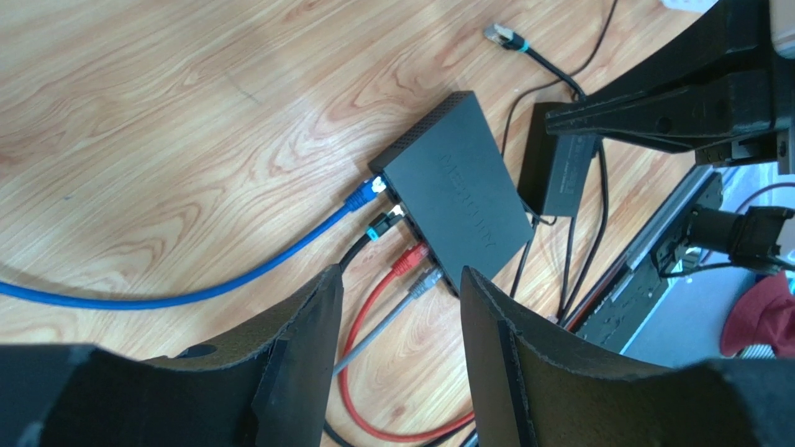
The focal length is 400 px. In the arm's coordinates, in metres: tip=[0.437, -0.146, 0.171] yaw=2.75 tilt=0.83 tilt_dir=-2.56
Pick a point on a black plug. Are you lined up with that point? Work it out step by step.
Black plug: at (381, 223)
Where the gripper would land if lowered straight down: (284, 211)
Gap right in the image ≈ 0.069 m
Gap up in the image ≈ -0.013 m
Image right, in the arm's axes = (cos(yaw), sin(yaw)) = (cos(2.75), sin(2.75)) = (-0.924, 0.382)
Image up, in the arm's axes = (-sin(yaw), cos(yaw)) = (-0.382, -0.924)
Move = gap right × image right + gap up × image up = 0.069 × (-0.924, 0.382) + (-0.013) × (-0.382, -0.924) = (-0.059, 0.038) m
Goal = tip + move = (0.437, -0.146) + (-0.059, 0.038) = (0.378, -0.108) m
Length of the move = √((-0.059)² + 0.038²) = 0.070 m
Lined up (within 0.02 m)? 0.070 ≥ 0.02, so no
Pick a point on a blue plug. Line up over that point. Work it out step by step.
Blue plug: at (364, 194)
Where the gripper would land if lowered straight down: (284, 211)
Gap right in the image ≈ 0.054 m
Gap up in the image ≈ 0.010 m
Image right, in the arm's axes = (cos(yaw), sin(yaw)) = (cos(2.75), sin(2.75)) = (-0.924, 0.382)
Image up, in the arm's axes = (-sin(yaw), cos(yaw)) = (-0.382, -0.924)
Move = gap right × image right + gap up × image up = 0.054 × (-0.924, 0.382) + 0.010 × (-0.382, -0.924) = (-0.054, 0.011) m
Goal = tip + move = (0.437, -0.146) + (-0.054, 0.011) = (0.383, -0.135) m
Length of the move = √((-0.054)² + 0.011²) = 0.055 m
Lined up before the move (within 0.02 m)? 0.055 ≥ 0.02, so no
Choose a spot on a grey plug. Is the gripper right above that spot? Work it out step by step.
Grey plug: at (425, 279)
Where the gripper would land if lowered straight down: (284, 211)
Gap right in the image ≈ 0.113 m
Gap up in the image ≈ -0.067 m
Image right, in the arm's axes = (cos(yaw), sin(yaw)) = (cos(2.75), sin(2.75)) = (-0.924, 0.382)
Image up, in the arm's axes = (-sin(yaw), cos(yaw)) = (-0.382, -0.924)
Move = gap right × image right + gap up × image up = 0.113 × (-0.924, 0.382) + (-0.067) × (-0.382, -0.924) = (-0.079, 0.105) m
Goal = tip + move = (0.437, -0.146) + (-0.079, 0.105) = (0.358, -0.041) m
Length of the move = √((-0.079)² + 0.105²) = 0.131 m
Lined up (within 0.02 m)? 0.131 ≥ 0.02, so no
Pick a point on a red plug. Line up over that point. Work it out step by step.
Red plug: at (408, 261)
Where the gripper would land if lowered straight down: (284, 211)
Gap right in the image ≈ 0.097 m
Gap up in the image ≈ -0.048 m
Image right, in the arm's axes = (cos(yaw), sin(yaw)) = (cos(2.75), sin(2.75)) = (-0.924, 0.382)
Image up, in the arm's axes = (-sin(yaw), cos(yaw)) = (-0.382, -0.924)
Move = gap right × image right + gap up × image up = 0.097 × (-0.924, 0.382) + (-0.048) × (-0.382, -0.924) = (-0.071, 0.081) m
Goal = tip + move = (0.437, -0.146) + (-0.071, 0.081) = (0.366, -0.065) m
Length of the move = √((-0.071)² + 0.081²) = 0.108 m
Lined up before the move (within 0.02 m)? 0.108 ≥ 0.02, so no
